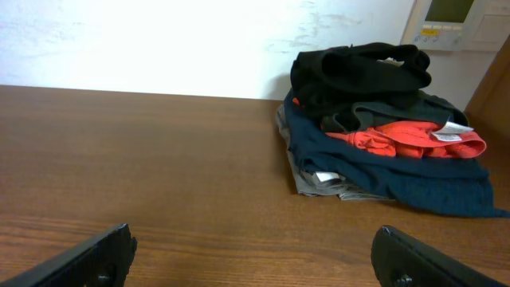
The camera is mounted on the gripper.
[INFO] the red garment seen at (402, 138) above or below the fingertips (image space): above
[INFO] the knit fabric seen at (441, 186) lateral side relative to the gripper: right
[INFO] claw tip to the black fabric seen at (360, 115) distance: 30 centimetres
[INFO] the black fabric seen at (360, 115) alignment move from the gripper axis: right: 14 centimetres and down: 4 centimetres
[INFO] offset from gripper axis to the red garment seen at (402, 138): right: 20 centimetres and down: 7 centimetres
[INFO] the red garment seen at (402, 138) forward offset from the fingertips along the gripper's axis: 25 centimetres
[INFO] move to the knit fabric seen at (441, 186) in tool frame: right: 24 centimetres, down: 11 centimetres and forward: 20 centimetres
